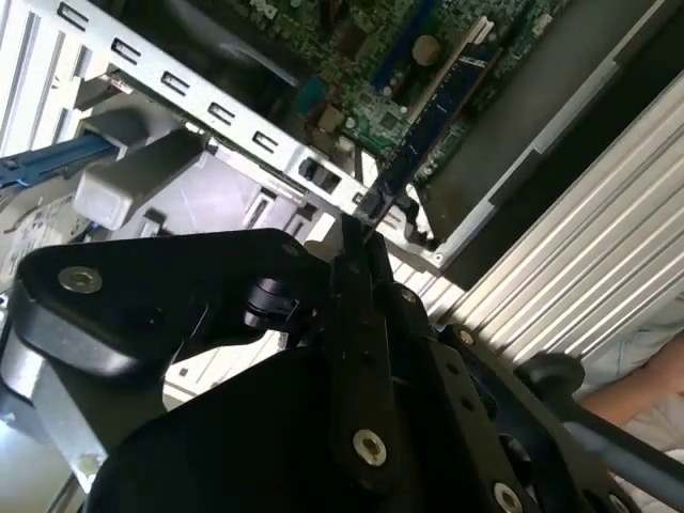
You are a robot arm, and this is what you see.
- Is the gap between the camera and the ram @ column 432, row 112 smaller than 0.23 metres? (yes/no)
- Yes
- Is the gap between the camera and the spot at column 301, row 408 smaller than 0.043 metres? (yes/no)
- No
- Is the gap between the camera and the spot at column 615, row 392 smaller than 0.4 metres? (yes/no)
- No
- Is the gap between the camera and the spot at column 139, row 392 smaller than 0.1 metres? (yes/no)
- Yes
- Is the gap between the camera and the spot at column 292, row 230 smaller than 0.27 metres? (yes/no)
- No
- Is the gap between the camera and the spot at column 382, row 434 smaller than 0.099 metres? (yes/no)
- Yes
